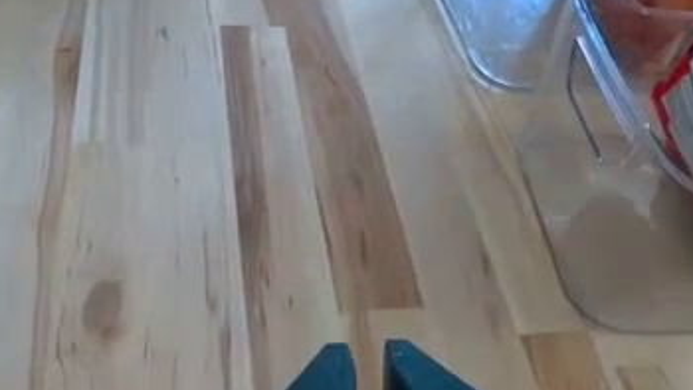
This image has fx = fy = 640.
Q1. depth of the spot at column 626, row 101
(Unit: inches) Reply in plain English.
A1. The spot at column 626, row 101 has a depth from the camera of 11.3 in.

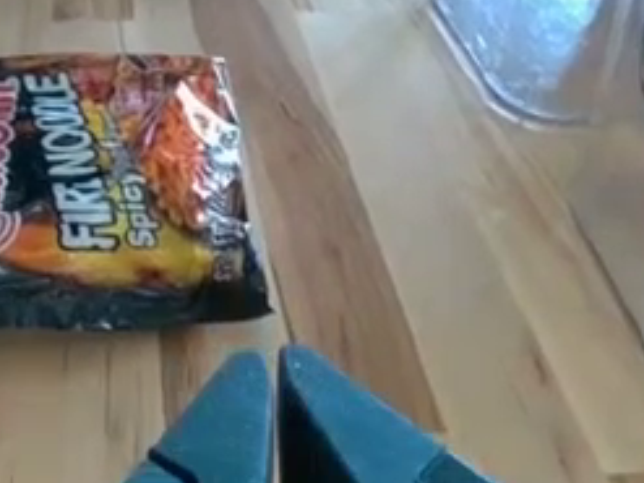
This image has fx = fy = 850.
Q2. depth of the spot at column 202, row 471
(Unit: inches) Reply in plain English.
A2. The spot at column 202, row 471 has a depth from the camera of 2.8 in.

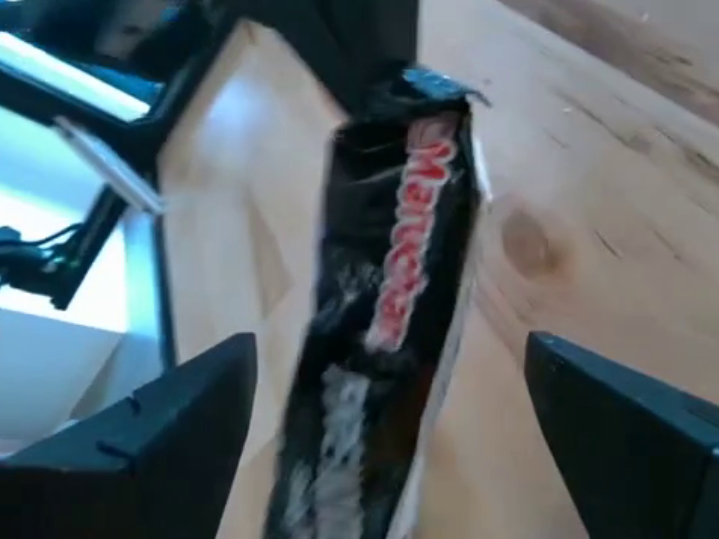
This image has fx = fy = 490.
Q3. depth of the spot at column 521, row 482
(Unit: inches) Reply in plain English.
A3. The spot at column 521, row 482 has a depth from the camera of 6.4 in.

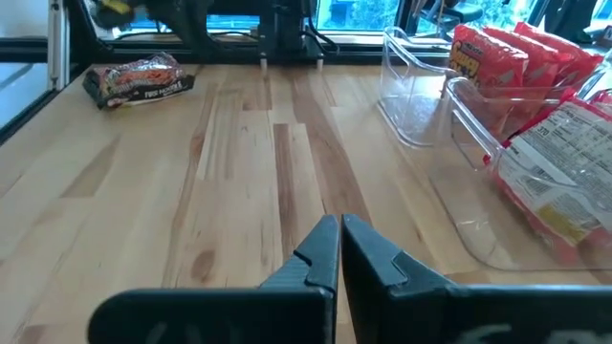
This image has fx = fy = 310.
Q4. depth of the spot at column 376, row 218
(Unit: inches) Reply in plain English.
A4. The spot at column 376, row 218 has a depth from the camera of 12.1 in.

